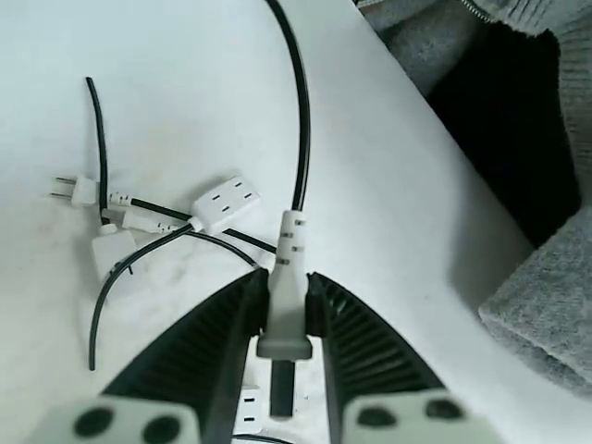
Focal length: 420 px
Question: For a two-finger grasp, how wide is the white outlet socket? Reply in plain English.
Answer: The white outlet socket: about 30 mm.

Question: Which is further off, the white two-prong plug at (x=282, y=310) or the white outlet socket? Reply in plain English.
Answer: The white outlet socket sits farther back.

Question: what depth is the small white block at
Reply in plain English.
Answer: About 300 mm.

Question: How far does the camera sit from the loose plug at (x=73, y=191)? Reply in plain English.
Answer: 305 mm.

